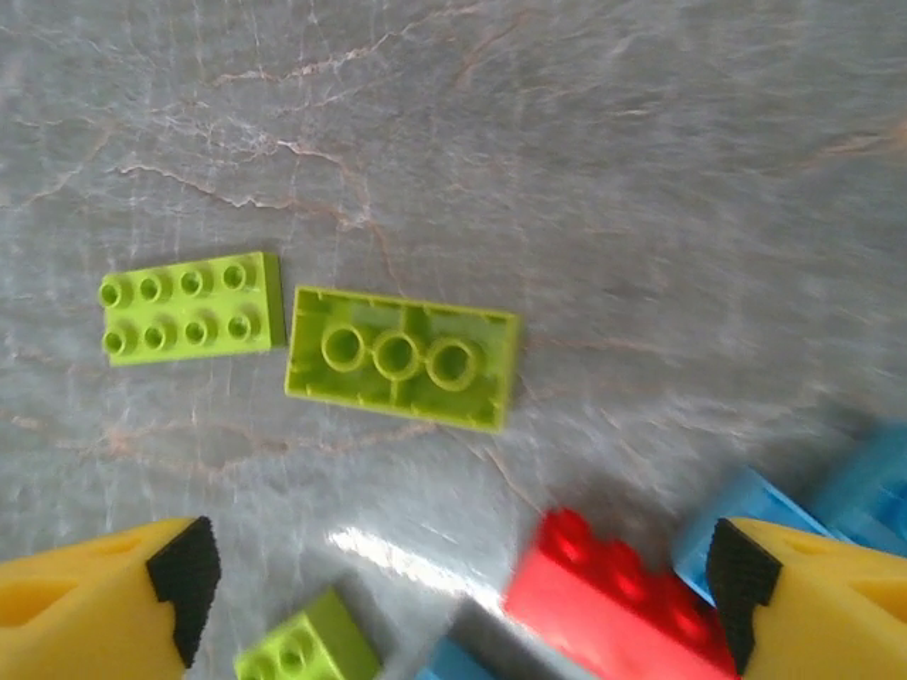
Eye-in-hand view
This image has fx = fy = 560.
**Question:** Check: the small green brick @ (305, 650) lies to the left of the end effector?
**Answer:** yes

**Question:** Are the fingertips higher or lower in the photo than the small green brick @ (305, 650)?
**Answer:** higher

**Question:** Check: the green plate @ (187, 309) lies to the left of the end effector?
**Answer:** yes

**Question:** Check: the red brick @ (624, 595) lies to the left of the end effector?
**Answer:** no

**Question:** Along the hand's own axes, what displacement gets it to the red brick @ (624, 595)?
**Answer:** 4 cm to the right, 4 cm down, 2 cm forward

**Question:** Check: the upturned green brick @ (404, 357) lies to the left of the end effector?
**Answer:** yes

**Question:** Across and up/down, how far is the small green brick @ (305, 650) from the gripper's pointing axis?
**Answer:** 5 cm to the left, 9 cm down

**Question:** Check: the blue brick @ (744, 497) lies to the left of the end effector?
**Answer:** no

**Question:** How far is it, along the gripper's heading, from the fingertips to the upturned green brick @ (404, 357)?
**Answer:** roughly 7 cm

